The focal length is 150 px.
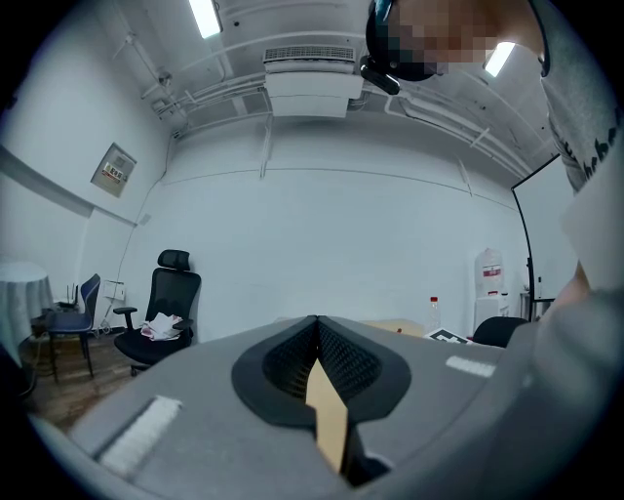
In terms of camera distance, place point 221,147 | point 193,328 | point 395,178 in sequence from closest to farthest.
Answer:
point 193,328
point 395,178
point 221,147

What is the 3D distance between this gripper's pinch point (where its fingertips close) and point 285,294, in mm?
1044

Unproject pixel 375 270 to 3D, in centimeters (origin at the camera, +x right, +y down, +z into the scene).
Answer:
(49.5, 19.8, 110.5)

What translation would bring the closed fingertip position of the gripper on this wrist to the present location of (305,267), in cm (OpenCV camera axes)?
(-6.8, 11.0, 101.5)

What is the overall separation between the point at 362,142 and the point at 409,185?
0.725 meters

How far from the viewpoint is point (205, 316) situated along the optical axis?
1.031 m

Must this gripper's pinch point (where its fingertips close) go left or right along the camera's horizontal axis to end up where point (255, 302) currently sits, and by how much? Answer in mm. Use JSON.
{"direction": "left", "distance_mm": 459}

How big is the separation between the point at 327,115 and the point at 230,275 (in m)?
1.896

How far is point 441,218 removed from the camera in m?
1.202

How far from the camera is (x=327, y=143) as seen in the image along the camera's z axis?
1.428 meters

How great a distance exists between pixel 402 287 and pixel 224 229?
1.613 meters

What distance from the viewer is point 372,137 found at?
1.454m

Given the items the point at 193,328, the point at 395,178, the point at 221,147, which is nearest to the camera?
the point at 193,328

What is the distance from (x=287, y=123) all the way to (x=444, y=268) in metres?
2.385

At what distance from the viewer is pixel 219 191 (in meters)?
1.311

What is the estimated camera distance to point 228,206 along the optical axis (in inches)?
49.89

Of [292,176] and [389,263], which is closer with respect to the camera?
[389,263]

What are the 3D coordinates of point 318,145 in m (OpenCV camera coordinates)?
(0.053, -1.089, 1.419)

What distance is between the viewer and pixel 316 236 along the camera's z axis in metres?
1.179

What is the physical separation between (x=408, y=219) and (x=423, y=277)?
0.541 m

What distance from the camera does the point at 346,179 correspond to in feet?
4.287

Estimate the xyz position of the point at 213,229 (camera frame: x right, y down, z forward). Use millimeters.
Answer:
(-941, -150, 1217)

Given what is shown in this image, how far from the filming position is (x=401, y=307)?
3.379 feet

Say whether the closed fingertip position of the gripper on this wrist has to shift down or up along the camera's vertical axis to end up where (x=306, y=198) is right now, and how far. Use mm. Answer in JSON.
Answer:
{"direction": "up", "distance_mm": 472}

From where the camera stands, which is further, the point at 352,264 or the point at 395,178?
the point at 395,178

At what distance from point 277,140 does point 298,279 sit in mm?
1559
